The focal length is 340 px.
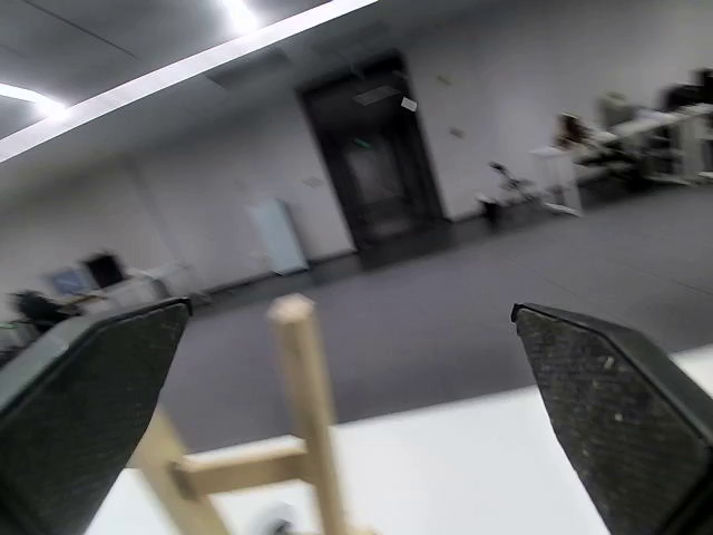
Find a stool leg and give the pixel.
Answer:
(304, 391)

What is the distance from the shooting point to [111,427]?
7.0 centimetres

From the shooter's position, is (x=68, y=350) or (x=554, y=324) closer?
(x=68, y=350)

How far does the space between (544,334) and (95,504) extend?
10.6 cm

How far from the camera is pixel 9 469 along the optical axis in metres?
0.051

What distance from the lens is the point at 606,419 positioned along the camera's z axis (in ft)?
0.219

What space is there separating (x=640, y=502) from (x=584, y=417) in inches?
0.66

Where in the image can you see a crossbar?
[227, 467]

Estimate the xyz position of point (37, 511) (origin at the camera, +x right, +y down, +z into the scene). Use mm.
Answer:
(-50, 35, 51)

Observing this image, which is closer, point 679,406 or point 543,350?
point 679,406

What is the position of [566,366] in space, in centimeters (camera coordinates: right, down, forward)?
(4.8, 1.8, 7.7)

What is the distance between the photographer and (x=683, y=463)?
55mm

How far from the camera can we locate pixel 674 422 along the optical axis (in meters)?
0.056

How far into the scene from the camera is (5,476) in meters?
0.052

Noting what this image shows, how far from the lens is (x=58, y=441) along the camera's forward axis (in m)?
0.057

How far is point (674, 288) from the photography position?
1.683m

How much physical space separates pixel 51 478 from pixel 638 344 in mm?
107

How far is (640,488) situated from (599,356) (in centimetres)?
2.5

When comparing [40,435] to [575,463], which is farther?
[575,463]
